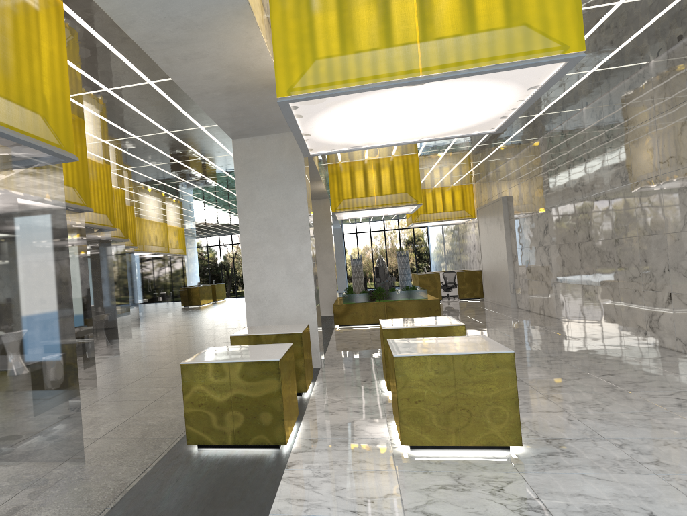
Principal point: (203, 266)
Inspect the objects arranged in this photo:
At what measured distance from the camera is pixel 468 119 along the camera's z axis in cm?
800

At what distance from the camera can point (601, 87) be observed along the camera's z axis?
43.3 feet

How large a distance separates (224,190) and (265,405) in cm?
1859

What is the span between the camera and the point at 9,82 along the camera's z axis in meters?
6.10

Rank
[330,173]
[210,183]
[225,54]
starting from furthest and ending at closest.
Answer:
[210,183] > [330,173] > [225,54]

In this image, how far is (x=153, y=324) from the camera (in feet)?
94.2

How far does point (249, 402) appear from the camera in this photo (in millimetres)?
7139

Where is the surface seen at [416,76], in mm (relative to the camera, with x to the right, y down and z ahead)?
(2261, -2009, 6069)

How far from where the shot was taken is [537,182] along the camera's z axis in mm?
19442

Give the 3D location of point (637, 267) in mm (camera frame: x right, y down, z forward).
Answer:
(9806, 23, 12958)

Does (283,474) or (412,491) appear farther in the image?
(283,474)

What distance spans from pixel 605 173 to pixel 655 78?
3104 mm

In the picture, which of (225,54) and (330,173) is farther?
(330,173)

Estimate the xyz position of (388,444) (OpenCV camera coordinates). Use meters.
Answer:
(2.26, 2.20, 7.08)

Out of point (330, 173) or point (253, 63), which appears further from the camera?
point (330, 173)

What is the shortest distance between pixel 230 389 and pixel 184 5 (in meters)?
4.62

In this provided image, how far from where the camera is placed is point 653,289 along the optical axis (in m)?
12.3

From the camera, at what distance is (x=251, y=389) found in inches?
281

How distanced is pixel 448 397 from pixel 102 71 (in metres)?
7.45

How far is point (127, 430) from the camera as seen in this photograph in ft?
28.5

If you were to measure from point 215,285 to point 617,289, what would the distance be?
35148mm

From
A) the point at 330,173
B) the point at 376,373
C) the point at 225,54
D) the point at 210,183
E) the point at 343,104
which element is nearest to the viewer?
the point at 343,104

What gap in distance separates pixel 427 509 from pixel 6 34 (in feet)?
20.6
